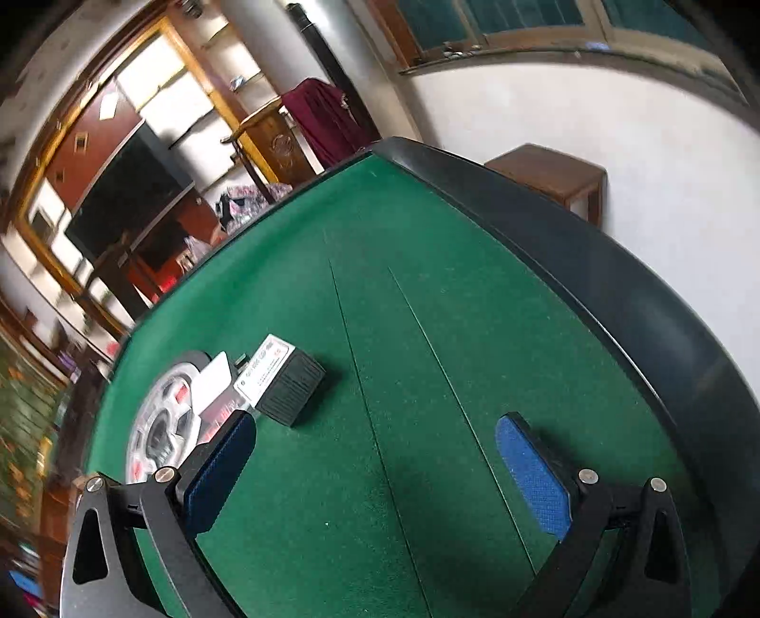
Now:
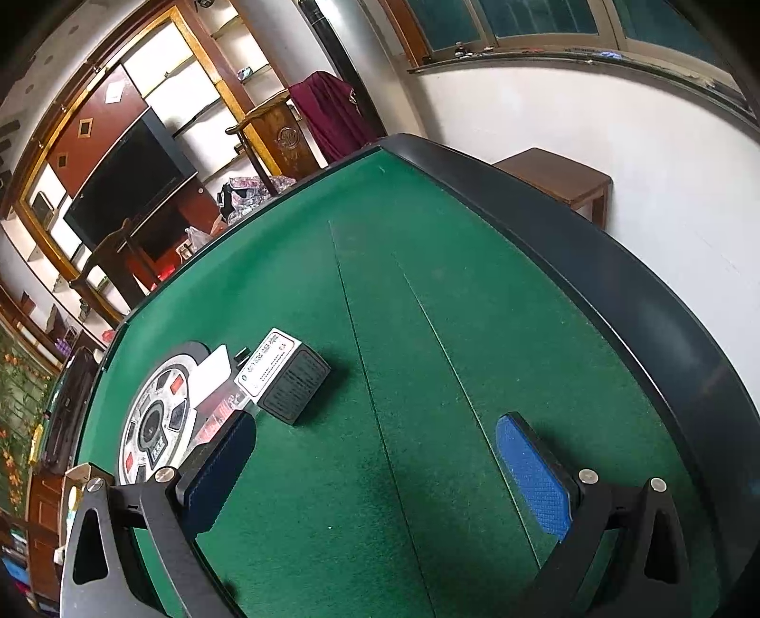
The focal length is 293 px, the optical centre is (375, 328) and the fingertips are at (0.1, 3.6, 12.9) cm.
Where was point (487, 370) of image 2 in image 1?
[474, 368]
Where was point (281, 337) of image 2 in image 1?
[276, 343]
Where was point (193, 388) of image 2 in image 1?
[196, 395]
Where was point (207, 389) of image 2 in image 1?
[209, 396]
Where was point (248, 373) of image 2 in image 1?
[246, 378]
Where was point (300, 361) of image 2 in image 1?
[295, 365]
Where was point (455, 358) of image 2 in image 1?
[443, 357]
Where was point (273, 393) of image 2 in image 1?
[270, 397]
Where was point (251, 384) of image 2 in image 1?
[249, 389]
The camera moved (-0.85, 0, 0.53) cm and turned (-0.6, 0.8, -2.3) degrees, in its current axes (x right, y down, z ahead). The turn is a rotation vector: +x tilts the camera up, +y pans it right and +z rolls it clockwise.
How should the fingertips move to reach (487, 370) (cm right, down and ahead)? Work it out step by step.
In image 1: (474, 368)
Lens distortion: too large to triangulate
Estimated depth ≈ 14.7 cm
Right of the camera ≈ 6.0 cm
Down from the camera ≈ 2.3 cm
From the fingertips = (right, down, depth) - fingertips = (6.0, 2.3, 14.7) - (0.1, 3.6, 12.9) = (5.9, -1.3, 1.8) cm
If I closed now, would that point be between the fingertips? no
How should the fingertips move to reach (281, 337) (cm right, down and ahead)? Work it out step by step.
In image 1: (276, 343)
Lens distortion: too large to triangulate
Estimated depth ≈ 17.3 cm
Right of the camera ≈ -5.7 cm
Down from the camera ≈ 0.6 cm
From the fingertips = (right, down, depth) - fingertips = (-5.7, 0.6, 17.3) - (0.1, 3.6, 12.9) = (-5.8, -3.0, 4.4) cm
If I closed now, would that point be between the fingertips? no
